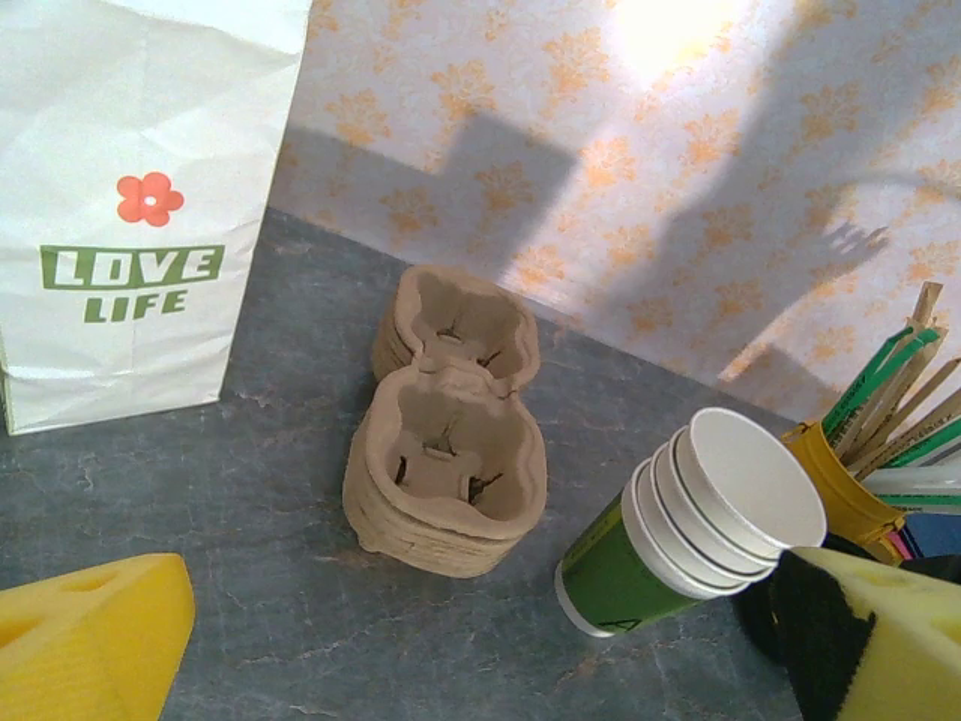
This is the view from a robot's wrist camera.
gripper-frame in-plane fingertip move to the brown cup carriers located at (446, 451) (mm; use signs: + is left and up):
[22, -145]
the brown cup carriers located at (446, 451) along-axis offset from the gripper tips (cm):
24.7
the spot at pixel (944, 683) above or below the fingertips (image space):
below
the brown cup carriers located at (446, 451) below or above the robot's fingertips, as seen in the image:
above
